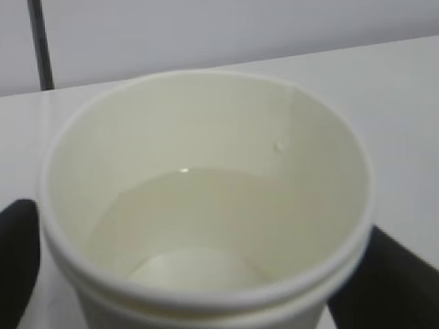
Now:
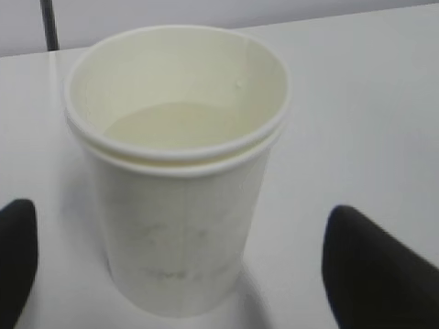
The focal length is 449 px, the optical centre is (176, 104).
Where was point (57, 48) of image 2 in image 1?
[51, 84]
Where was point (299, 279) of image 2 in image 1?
out of view
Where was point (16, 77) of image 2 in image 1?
[3, 121]
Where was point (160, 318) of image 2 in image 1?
out of view
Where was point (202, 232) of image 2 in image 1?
out of view
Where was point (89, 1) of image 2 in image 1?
[88, 33]
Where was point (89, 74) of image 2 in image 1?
[77, 142]
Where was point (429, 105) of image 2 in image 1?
out of view
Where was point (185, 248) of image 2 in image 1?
out of view
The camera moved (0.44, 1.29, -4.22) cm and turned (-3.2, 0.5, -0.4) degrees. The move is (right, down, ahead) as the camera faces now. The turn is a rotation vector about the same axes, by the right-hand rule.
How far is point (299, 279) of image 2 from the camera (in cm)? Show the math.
Match in image 1: out of view, so can't triangulate
Depth ≈ 17.7 cm
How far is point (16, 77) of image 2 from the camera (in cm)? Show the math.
Match in image 1: (3, 121)
Lens distortion: small
With the camera's turn undone = (3, 121) rotated by (3.2, -0.5, 0.4) degrees = (-1, 95)
Disparity in y = 95 - 77 = 18 px
Pixels from centre = 95 - 104 = -9 px
Depth = (focal length * move down - pixels from centre * move ahead) / disparity = (449 * 1.29 - (-9) * (-4.22)) / 18 = (579.21 - 37.98) / 18 = 541.23 / 18 = 30.1 cm
